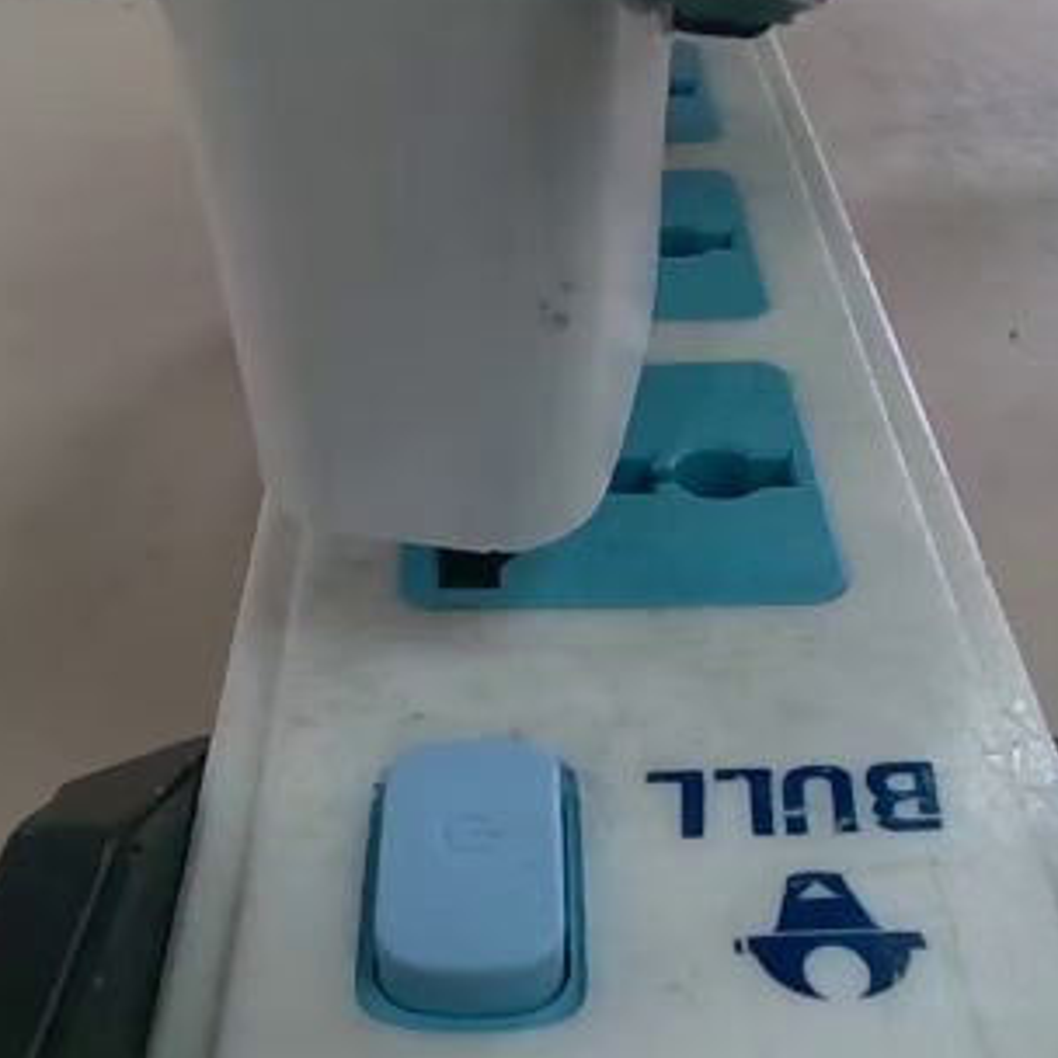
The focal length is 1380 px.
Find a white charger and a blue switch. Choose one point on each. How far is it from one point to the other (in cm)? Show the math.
White charger: pixel (405, 186), depth: about 7.2 cm
Blue switch: pixel (471, 885), depth: about 7.9 cm
Difference across the image: about 3.8 cm
Depth difference = 7.9 - 7.2 = 0.7 cm
Straight-line distance = sqrt(difference across the image^2 + depth difference^2) = sqrt(3.8^2 + 0.7^2) = 3.9 cm
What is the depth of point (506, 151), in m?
0.07
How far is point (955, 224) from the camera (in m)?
0.21
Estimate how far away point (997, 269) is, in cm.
20.5
